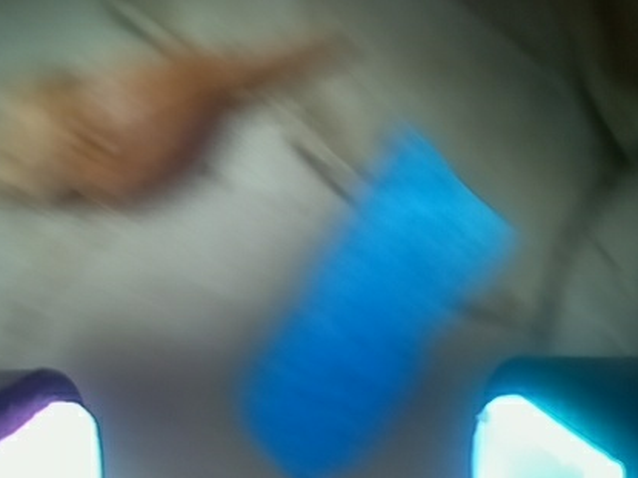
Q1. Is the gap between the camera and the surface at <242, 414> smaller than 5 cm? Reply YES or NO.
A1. NO.

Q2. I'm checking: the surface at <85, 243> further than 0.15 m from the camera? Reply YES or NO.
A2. NO.

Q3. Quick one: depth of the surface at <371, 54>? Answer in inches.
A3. The surface at <371, 54> lies at roughly 4.8 in from the camera.

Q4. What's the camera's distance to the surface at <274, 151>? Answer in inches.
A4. The range from the camera to the surface at <274, 151> is 4.6 in.

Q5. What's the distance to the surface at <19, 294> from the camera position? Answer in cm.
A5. The camera sees the surface at <19, 294> at a depth of 10.6 cm.

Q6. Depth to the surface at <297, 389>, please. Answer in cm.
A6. In camera coordinates, the surface at <297, 389> has a depth of 11.6 cm.

